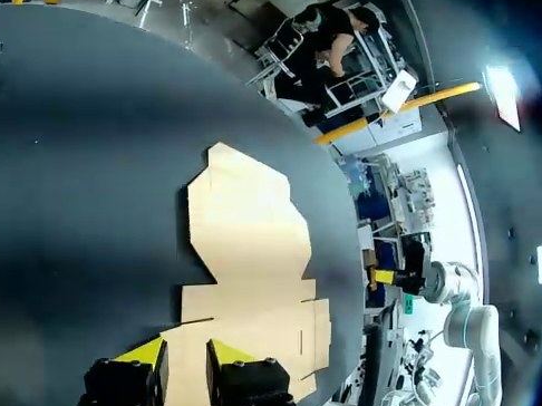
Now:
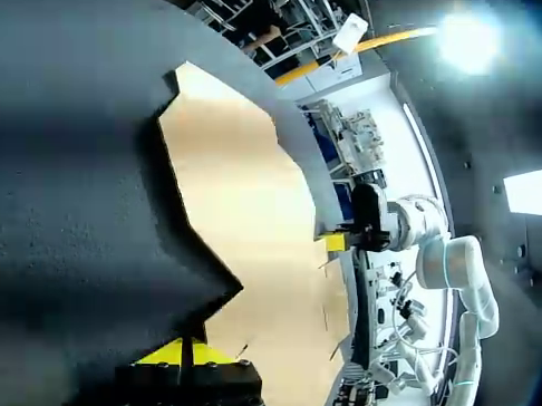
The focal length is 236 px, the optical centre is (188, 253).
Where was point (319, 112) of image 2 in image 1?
[378, 166]
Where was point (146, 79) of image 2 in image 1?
[187, 152]
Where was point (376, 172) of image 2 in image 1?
[423, 234]
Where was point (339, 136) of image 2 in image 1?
[394, 193]
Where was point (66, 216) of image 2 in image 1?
[136, 226]
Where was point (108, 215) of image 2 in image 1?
[154, 230]
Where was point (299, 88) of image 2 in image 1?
[360, 140]
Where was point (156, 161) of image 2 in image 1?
[183, 208]
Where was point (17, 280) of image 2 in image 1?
[111, 245]
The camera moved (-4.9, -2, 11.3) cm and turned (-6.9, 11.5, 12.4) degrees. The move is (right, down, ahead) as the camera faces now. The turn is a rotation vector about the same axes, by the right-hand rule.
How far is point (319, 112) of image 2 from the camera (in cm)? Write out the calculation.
Match in image 1: (378, 166)
Lens distortion: too large to triangulate
Depth ≈ 327.6 cm
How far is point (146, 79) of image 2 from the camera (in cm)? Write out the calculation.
Match in image 1: (187, 152)
Lens distortion: too large to triangulate
Depth ≈ 12.3 cm
